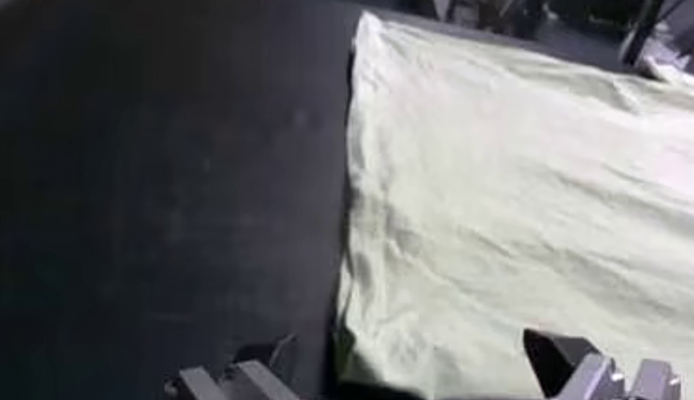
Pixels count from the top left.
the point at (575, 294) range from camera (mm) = 306
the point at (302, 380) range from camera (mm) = 237
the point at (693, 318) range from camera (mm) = 306
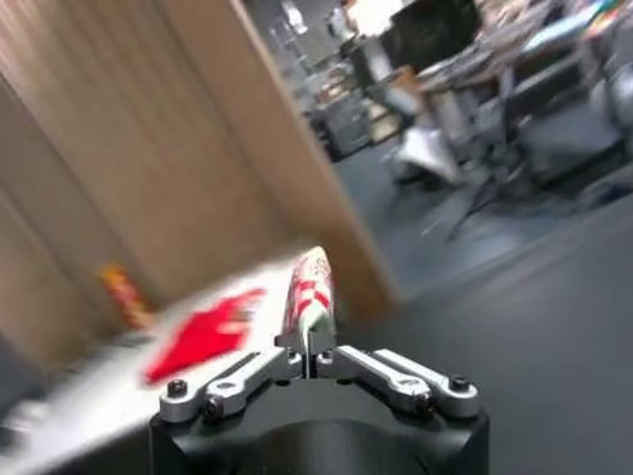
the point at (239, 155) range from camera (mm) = 1394
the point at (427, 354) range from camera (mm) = 527
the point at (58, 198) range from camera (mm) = 1493
